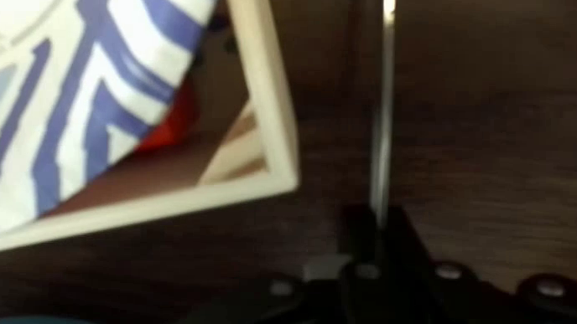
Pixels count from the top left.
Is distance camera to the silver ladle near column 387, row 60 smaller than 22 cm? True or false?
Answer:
true
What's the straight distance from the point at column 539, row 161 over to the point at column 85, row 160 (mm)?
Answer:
~129 mm
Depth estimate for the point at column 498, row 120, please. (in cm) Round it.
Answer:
~18 cm
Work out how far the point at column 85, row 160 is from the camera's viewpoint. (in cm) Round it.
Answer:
~11 cm
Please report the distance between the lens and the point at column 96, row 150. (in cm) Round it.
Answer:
~11 cm
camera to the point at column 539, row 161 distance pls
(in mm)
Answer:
~180 mm
